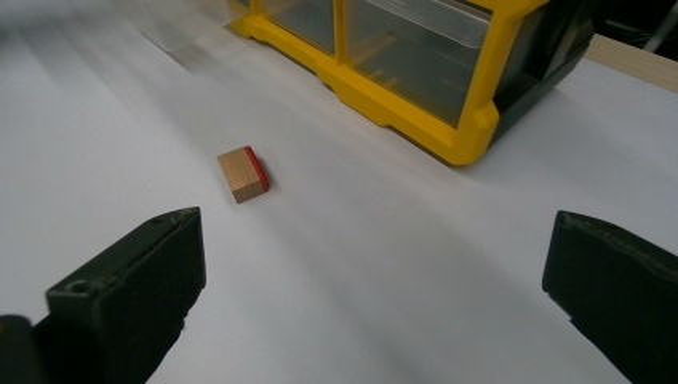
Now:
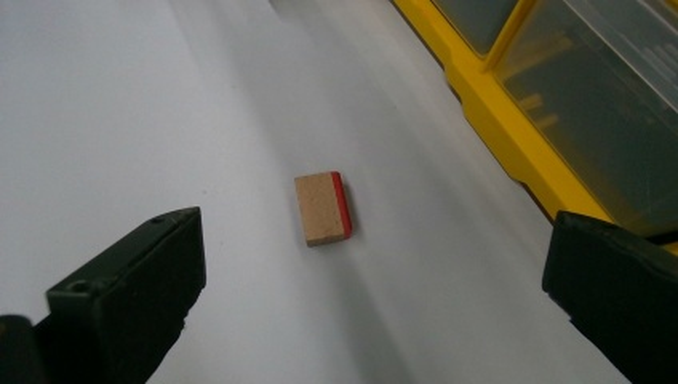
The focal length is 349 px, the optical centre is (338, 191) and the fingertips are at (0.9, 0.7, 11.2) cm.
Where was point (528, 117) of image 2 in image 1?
[377, 82]
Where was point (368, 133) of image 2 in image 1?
[270, 124]
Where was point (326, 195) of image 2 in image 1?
[243, 160]
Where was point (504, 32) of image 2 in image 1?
[337, 32]
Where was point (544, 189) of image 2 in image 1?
[404, 123]
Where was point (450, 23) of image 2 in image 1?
[309, 44]
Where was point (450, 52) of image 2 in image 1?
[314, 59]
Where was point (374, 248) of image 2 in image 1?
[291, 193]
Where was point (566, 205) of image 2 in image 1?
[424, 129]
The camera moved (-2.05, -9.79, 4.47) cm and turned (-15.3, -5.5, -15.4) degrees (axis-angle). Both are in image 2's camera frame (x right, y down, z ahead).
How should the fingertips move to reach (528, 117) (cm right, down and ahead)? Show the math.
In image 1: (377, 82)
Lens distortion: small
With the camera's turn undone = (377, 82) rotated by (15.3, 5.5, 15.4) degrees = (464, -13)
Parallax in y = -13 - 117 = -130 px
Pixels from centre = -13 - 191 = -204 px
Depth = (focal length * move down - pixels from centre * move ahead) / parallax = (349 * (-9.79) - (-204) * 4.47) / (-130) = (-3416.71 - (-911.88)) / (-130) = -2504.83 / (-130) = 19.3 cm
Right of the camera = (x - centre x) * depth / focal length = (528 - 338) * 19.3 / 349 = 10.5 cm
Down from the camera = (y - centre y) * depth / focal length = (117 - 191) * 19.3 / 349 = -4.1 cm
From the fingertips = (right, down, depth) - fingertips = (10.5, -4.1, 19.3) - (0.9, 0.7, 11.2) = (9.6, -4.8, 8.1) cm
Between the fingers? no
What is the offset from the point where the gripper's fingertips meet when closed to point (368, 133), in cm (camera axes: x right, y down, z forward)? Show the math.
In image 1: (270, 124)
Lens distortion: small
With the camera's turn undone = (270, 124) rotated by (15.3, 5.5, 15.4) degrees = (334, 9)
Parallax in y = 9 - 133 = -124 px
Pixels from centre = 9 - 191 = -182 px
Depth = (focal length * move down - pixels from centre * move ahead) / parallax = (349 * (-9.79) - (-182) * 4.47) / (-124) = (-3416.71 - (-813.54)) / (-124) = -2603.17 / (-124) = 21.0 cm
Right of the camera = (x - centre x) * depth / focal length = (368 - 338) * 21.0 / 349 = 1.8 cm
Down from the camera = (y - centre y) * depth / focal length = (133 - 191) * 21.0 / 349 = -3.5 cm
From the fingertips = (right, down, depth) - fingertips = (1.8, -3.5, 21.0) - (0.9, 0.7, 11.2) = (0.9, -4.2, 9.8) cm
Between the fingers? no
